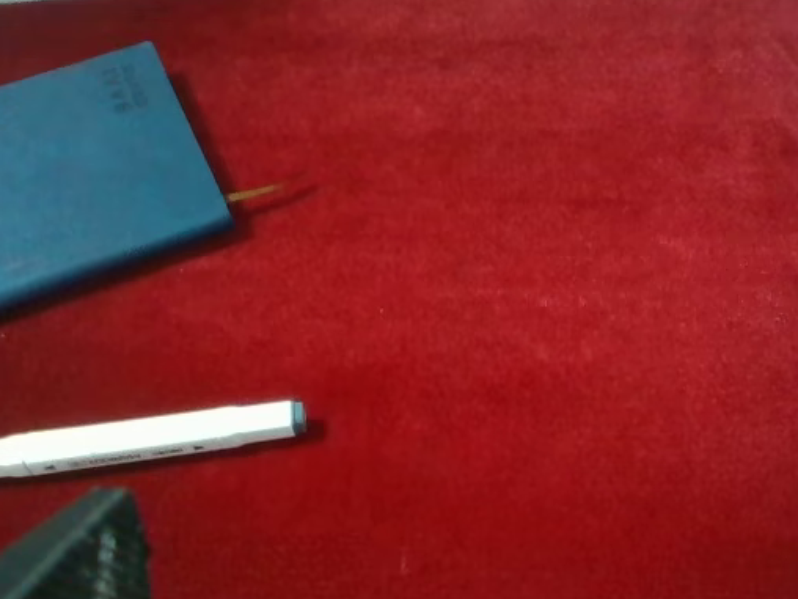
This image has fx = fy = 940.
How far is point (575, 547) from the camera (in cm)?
38.4
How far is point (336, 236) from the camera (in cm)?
49.8
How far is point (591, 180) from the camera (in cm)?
52.3
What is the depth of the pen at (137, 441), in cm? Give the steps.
Real size ≈ 1.8 cm
Edge pixels: (135, 418), (140, 459)
Size in pixels = sqrt((140 - 135)^2 + (459 - 418)^2) = 41 px
Depth = focal length * real size / size in pixels = 940 * 1.8 / 41 = 41.3 cm
